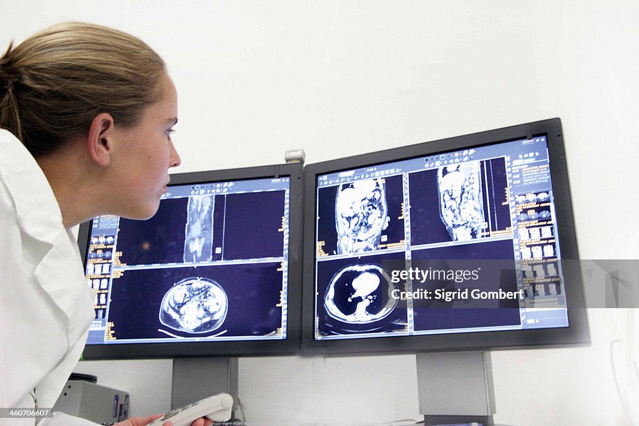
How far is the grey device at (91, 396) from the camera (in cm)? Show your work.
Edge pixels: (61, 392), (128, 413)
Physical size ≈ 14.8 cm
Size in the image = sqrt((128 - 61)^2 + (413 - 392)^2) = 70 px
Focal length ≈ 580 px
Distance from the camera = focal length * physical size / size in the image = 580 * 14.8 / 70 = 122.6 cm
